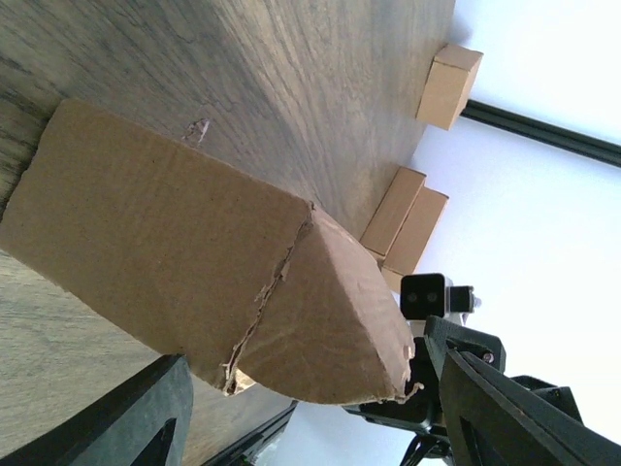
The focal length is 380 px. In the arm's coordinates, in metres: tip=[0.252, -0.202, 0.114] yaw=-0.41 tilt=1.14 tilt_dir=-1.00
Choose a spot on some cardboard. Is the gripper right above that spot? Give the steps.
Cardboard: at (210, 262)
Going straight down, the gripper lands at: (30, 211)
Offset right in the picture ≈ 0.007 m
Offset up in the picture ≈ 0.019 m, after correcting for the viewing angle (in raw pixels, the point is below the landing spot)
Picture right, in the arm's axes = (cos(yaw), sin(yaw)) = (cos(-0.41), sin(-0.41)) = (0.917, -0.399)
Picture up, in the arm's axes = (-sin(yaw), cos(yaw)) = (0.399, 0.917)
Move = offset right × picture right + offset up × picture up = 0.007 × (0.917, -0.399) + 0.019 × (0.399, 0.917) = (0.014, 0.015) m
Target = tip + move = (0.252, -0.202) + (0.014, 0.015) = (0.266, -0.187) m
Length of the move = √(0.014² + 0.015²) = 0.021 m
Lined up (within 0.02 m)? 0.021 ≥ 0.02, so no
